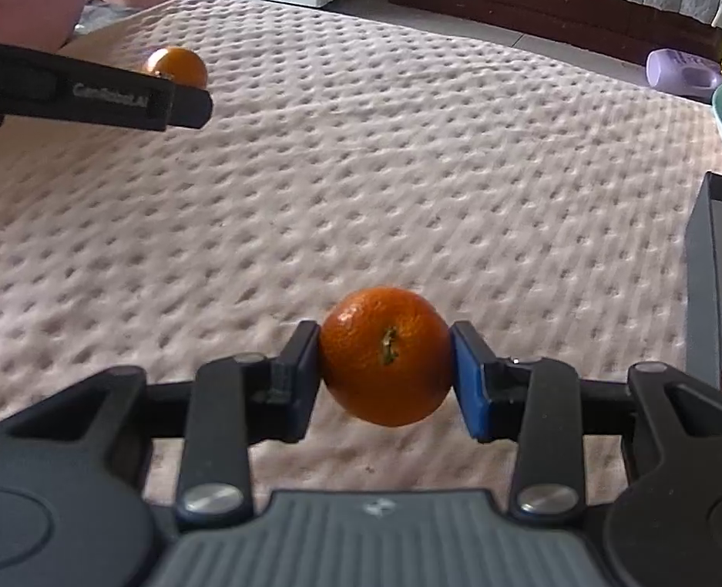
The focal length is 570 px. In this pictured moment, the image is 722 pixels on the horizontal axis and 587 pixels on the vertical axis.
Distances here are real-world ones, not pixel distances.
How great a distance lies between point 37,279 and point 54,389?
0.250 ft

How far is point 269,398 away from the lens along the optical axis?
100 mm

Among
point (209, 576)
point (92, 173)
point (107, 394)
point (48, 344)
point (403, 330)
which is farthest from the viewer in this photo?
point (92, 173)

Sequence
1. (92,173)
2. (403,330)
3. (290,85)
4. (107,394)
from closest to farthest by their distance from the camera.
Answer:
(107,394)
(403,330)
(92,173)
(290,85)

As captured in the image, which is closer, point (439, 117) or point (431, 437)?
point (431, 437)

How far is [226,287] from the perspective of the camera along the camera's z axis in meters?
0.27

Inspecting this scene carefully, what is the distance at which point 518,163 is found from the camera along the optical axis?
0.34m

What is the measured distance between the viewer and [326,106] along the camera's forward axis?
38.8cm

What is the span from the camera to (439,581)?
5.0 centimetres

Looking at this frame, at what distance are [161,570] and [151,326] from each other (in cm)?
22.0

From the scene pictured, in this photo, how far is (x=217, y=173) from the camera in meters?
0.34

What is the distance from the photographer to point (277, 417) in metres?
0.10

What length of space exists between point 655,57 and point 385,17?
0.87 metres

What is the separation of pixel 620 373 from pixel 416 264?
0.11 meters

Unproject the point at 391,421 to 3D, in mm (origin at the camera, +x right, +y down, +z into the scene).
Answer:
(7, 31, 134)

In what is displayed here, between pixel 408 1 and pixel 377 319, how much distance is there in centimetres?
190.9

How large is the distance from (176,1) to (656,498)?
642mm

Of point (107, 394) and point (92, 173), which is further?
point (92, 173)

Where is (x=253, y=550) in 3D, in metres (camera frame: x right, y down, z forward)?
(-0.011, 0.026, 0.054)

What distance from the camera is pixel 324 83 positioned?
0.41 meters

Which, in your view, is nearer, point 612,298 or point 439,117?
point 612,298

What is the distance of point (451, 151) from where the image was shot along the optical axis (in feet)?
1.15

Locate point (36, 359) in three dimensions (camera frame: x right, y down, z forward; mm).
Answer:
(-151, 37, 238)
